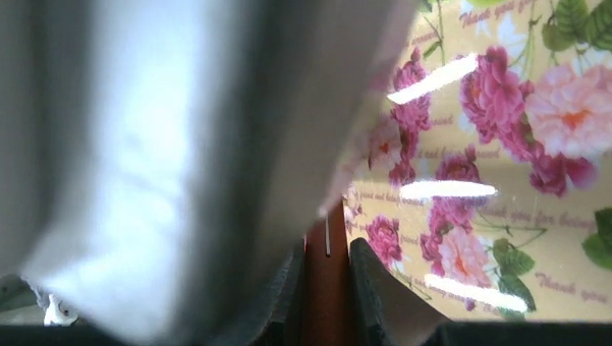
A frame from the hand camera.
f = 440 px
Is the spot at (508, 278) in front of the spot at (563, 30), as seen from the camera? no
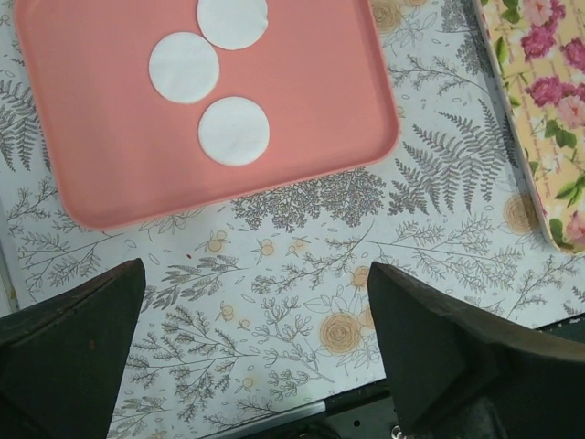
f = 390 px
Is the spot at (32, 70) in front of the spot at (547, 133), as seen from the camera? yes
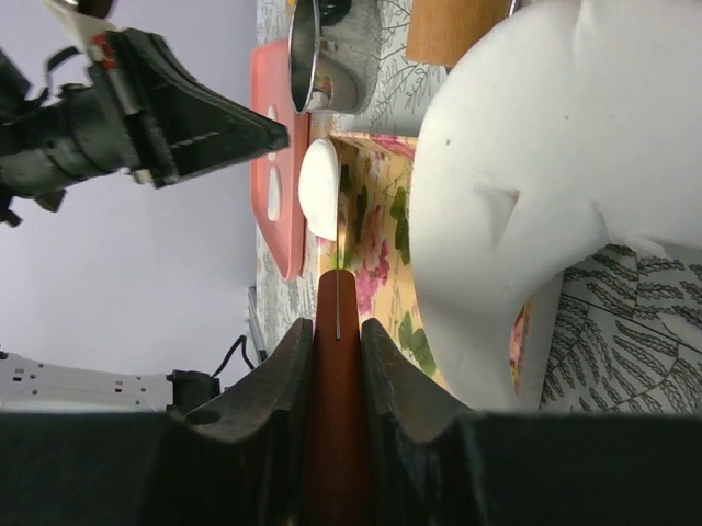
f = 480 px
Is the spot at (154, 407) in front of the spot at (491, 57), as seen from the camera? no
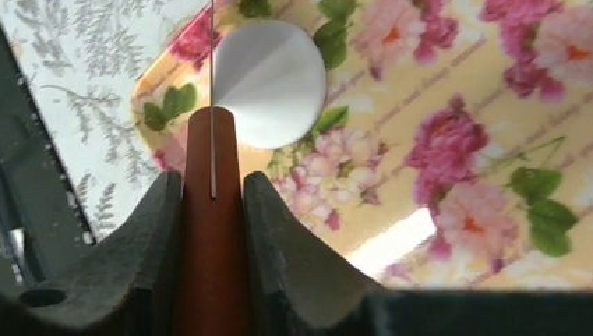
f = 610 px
Is the spot at (149, 209) in front of the spot at (336, 113), as seen from the camera? yes
